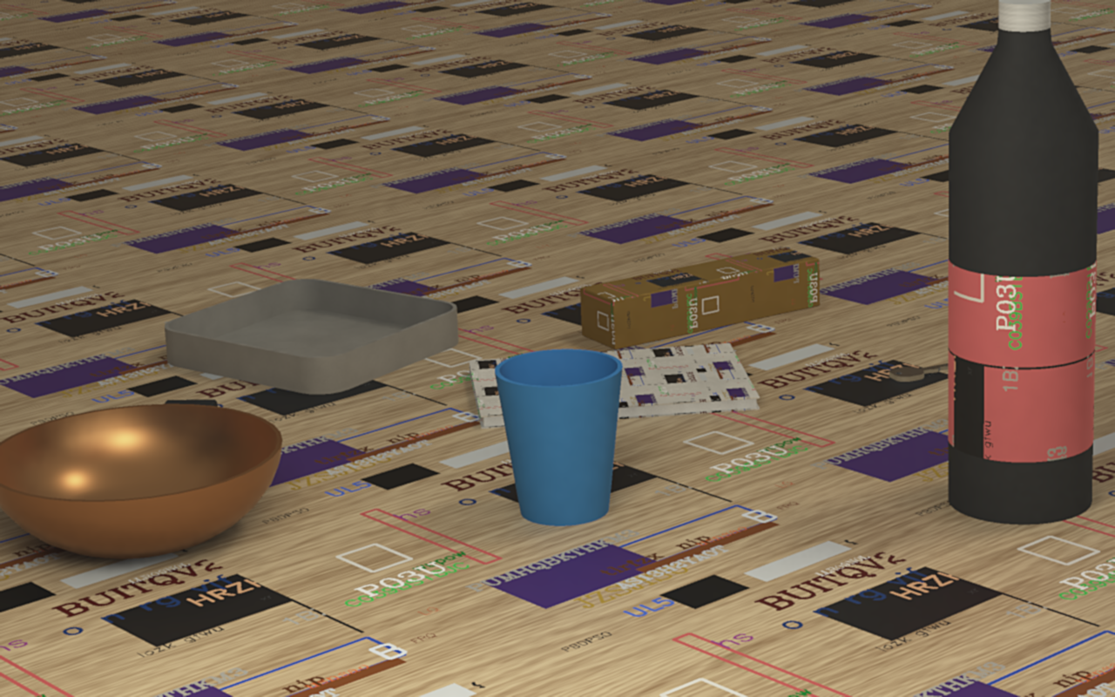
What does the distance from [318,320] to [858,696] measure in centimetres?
81.1

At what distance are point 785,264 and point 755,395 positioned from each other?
0.240 m

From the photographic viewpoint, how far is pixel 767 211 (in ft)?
7.757

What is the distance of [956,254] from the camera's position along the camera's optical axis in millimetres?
1577

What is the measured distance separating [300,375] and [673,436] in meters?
0.292

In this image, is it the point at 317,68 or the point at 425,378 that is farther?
the point at 317,68

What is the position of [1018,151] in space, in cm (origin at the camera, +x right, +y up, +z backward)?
(26.7, 11.4, -152.9)

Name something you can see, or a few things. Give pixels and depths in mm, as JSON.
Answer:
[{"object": "key", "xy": [914, 372], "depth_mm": 1882}, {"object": "cup", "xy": [561, 431], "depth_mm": 1599}]

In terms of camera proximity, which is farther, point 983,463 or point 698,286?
point 698,286

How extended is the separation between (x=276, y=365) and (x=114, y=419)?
0.746 feet

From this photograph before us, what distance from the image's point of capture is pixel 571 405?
1593 millimetres

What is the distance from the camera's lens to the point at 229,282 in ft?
7.239

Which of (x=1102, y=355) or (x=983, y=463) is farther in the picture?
(x=1102, y=355)

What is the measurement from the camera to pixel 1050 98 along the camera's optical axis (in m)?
1.535

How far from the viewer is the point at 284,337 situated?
2033 mm

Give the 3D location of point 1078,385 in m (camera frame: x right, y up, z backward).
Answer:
(0.312, -0.022, -1.581)

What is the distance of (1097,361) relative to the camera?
1901 mm

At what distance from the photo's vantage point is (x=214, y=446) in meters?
1.698
